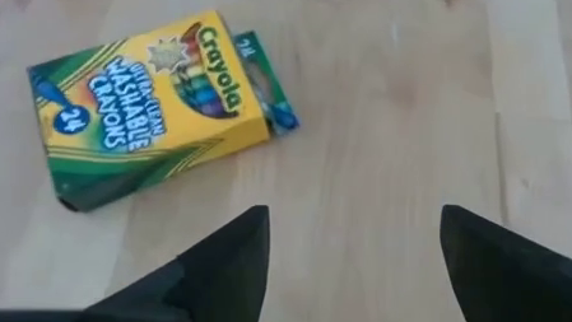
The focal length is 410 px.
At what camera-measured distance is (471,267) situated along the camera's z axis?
8.7 cm

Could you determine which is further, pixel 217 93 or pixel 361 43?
pixel 361 43

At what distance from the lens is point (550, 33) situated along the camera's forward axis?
0.811 ft

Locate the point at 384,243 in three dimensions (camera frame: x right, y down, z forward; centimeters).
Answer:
(4.9, 4.1, 20.2)

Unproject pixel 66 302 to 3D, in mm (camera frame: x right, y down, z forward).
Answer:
(-99, 64, 195)

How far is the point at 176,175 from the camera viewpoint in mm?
217

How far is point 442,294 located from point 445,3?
0.181 m

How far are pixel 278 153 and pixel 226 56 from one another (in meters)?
0.056

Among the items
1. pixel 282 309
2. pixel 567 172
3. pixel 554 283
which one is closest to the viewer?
pixel 554 283

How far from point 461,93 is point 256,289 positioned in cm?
19.0

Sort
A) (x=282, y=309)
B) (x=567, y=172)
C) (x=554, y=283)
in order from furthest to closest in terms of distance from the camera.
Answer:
(x=567, y=172) > (x=282, y=309) > (x=554, y=283)

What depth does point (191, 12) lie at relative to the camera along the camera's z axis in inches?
10.05

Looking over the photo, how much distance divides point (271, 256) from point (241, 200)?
0.032 m

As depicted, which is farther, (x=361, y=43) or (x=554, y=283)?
(x=361, y=43)

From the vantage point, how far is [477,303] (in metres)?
0.085

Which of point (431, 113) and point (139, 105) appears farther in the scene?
point (431, 113)

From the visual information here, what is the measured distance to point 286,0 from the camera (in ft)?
0.847

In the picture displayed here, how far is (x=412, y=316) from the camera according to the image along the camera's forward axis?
7.44 inches

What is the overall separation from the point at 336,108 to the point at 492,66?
100 mm

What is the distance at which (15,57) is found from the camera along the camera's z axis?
24.4cm

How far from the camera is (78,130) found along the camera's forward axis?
0.196 meters

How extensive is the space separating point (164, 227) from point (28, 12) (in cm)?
16.1

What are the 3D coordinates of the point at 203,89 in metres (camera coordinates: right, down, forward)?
(-0.040, -0.035, 0.203)
